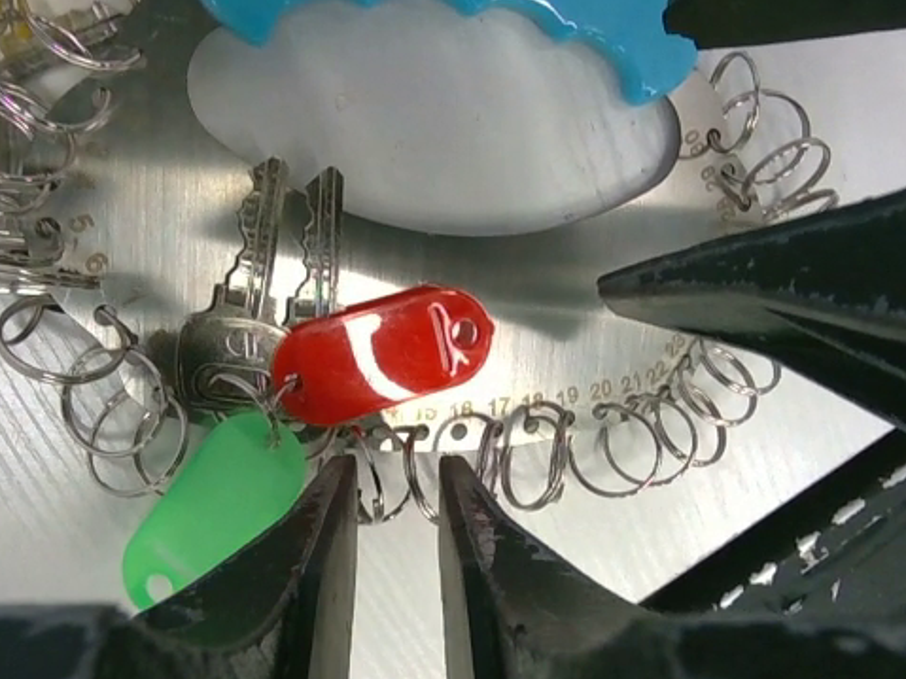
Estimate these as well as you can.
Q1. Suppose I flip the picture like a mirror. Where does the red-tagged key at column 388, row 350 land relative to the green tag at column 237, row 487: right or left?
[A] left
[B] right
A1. A

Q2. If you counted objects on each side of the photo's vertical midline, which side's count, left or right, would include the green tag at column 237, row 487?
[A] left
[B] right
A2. A

